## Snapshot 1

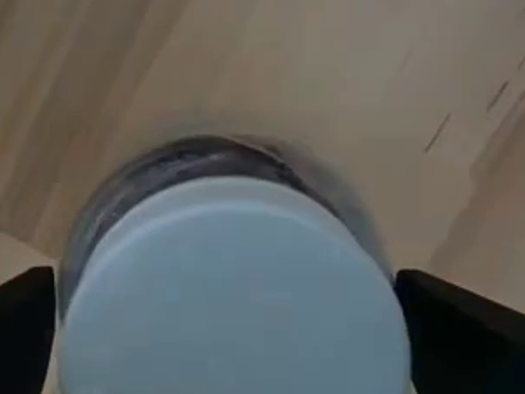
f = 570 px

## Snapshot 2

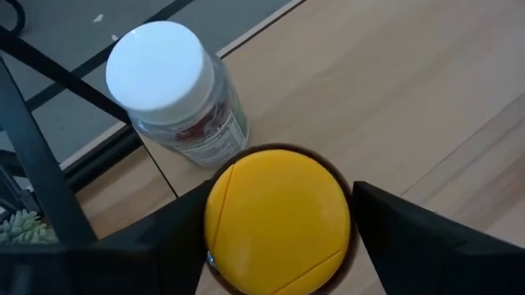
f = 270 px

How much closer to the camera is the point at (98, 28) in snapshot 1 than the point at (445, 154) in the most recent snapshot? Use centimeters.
4.0

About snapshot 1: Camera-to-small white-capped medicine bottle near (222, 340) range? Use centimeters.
8.1

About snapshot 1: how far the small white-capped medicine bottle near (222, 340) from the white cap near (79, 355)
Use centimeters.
2.1

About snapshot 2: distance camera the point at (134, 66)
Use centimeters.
12.3

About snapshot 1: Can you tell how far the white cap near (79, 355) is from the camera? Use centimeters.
7.9

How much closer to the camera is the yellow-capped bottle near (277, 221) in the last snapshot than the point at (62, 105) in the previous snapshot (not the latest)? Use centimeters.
9.7

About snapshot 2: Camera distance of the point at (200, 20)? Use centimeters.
137.1

